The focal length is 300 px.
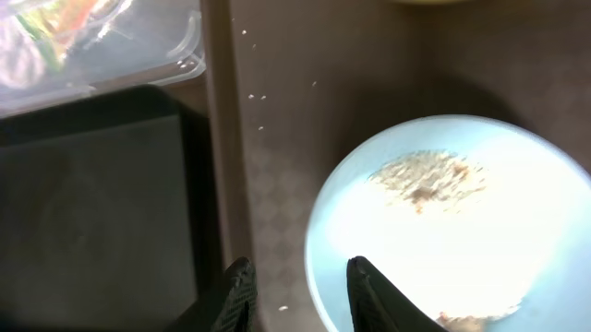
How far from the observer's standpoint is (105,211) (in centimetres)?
23.2

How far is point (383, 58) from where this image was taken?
0.177m

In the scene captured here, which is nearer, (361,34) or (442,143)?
(442,143)

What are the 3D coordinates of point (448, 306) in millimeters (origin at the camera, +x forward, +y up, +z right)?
(164, -77, 83)

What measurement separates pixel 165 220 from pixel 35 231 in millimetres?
135

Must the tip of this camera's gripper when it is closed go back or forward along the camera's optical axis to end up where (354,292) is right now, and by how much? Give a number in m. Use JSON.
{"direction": "back", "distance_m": 0.021}

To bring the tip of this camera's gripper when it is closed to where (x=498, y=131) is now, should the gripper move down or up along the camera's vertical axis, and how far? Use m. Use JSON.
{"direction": "up", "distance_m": 0.049}

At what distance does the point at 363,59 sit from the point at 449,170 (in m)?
0.081

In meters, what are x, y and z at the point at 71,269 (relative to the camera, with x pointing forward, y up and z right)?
(0.242, -0.084, -0.185)

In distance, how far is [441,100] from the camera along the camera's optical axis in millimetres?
168

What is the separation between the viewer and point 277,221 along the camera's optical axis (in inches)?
7.59

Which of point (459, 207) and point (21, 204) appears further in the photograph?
point (21, 204)

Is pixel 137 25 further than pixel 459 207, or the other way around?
pixel 137 25

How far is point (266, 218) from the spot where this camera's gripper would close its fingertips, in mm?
102

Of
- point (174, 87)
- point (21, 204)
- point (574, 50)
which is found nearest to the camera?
point (574, 50)

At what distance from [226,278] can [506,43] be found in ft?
0.593

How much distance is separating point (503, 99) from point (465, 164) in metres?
0.040

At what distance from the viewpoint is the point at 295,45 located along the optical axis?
191mm

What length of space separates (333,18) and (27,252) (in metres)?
0.314

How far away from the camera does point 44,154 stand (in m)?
0.252

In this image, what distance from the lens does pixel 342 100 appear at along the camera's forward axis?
0.600ft

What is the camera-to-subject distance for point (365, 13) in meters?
0.180

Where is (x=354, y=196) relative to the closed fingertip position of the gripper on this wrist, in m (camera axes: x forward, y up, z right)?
(0.081, 0.016, 0.034)

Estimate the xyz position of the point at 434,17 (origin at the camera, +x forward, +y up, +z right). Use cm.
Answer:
(16.9, 8.5, 7.8)

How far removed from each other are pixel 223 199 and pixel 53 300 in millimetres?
191

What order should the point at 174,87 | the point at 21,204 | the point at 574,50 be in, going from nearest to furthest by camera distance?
the point at 574,50, the point at 174,87, the point at 21,204

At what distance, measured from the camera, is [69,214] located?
243 mm
